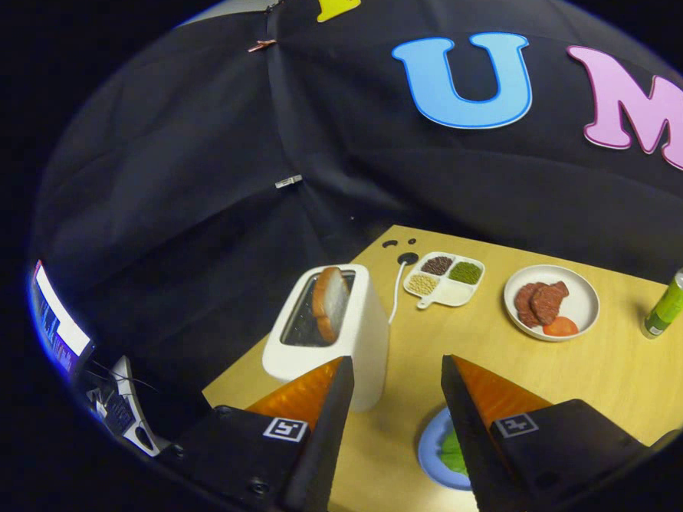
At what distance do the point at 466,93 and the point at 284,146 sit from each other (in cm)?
63.4

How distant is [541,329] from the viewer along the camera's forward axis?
314mm

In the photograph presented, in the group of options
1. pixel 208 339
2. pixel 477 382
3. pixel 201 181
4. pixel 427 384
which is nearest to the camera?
pixel 477 382

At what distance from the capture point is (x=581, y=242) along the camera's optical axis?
1.310 ft

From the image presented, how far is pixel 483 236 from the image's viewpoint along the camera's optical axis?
621mm

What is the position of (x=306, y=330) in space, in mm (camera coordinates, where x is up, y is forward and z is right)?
(-107, 306, -48)

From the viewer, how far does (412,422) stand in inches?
11.12

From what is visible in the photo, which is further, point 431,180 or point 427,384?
point 431,180

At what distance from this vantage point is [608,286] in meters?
0.301

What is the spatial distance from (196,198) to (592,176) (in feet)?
3.384

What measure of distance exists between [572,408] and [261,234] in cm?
90.9

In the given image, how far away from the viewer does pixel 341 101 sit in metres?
0.619

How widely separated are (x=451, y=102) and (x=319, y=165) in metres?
0.522

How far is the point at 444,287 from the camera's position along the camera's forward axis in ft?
1.594

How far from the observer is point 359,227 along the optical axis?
3.233 ft

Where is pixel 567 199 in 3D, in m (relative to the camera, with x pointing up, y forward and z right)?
(0.155, 0.376, 0.487)

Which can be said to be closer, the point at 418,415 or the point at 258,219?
the point at 418,415

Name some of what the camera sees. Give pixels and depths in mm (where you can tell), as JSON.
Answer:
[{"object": "bread", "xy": [330, 303], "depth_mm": 297}, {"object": "toaster", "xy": [330, 337], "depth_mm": 280}, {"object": "blue plate", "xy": [430, 455]}]
